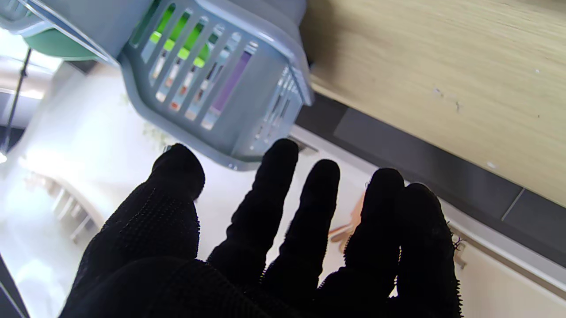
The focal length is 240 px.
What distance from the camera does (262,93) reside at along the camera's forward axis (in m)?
0.25

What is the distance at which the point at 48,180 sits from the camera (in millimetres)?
959

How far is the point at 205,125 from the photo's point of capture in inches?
9.63

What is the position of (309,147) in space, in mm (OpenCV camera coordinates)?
(91, -42, 634)

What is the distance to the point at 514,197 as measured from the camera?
1.444 ft

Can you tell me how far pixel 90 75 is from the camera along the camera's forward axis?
91.1cm

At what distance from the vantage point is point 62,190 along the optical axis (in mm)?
941

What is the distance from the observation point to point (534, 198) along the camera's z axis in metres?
0.43

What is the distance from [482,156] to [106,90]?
110.8 cm

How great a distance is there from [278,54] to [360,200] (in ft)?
1.40

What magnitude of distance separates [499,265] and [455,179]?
173 mm

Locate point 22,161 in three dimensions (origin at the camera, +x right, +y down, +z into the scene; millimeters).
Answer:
(-1031, -7, 971)

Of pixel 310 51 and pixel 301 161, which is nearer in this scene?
pixel 310 51

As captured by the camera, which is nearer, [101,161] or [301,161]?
[301,161]

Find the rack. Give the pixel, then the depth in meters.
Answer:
(247, 88), 0.244 meters

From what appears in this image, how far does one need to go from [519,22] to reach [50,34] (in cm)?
45.7

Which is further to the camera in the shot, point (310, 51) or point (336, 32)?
point (310, 51)

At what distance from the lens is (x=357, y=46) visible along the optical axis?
0.29 m
